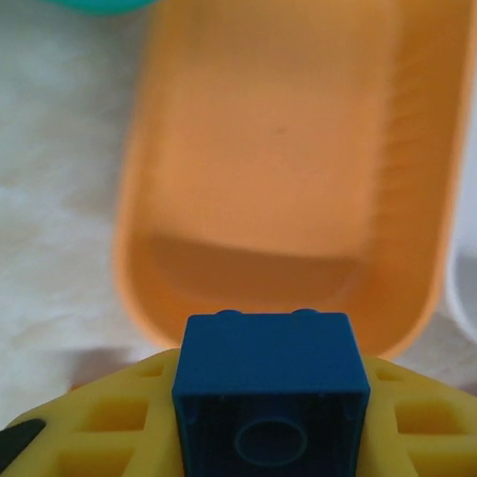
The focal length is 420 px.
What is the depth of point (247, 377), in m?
0.067
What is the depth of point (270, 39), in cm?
25.2
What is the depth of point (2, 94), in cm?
21.8
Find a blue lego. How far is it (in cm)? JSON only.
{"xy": [272, 386], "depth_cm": 6.5}
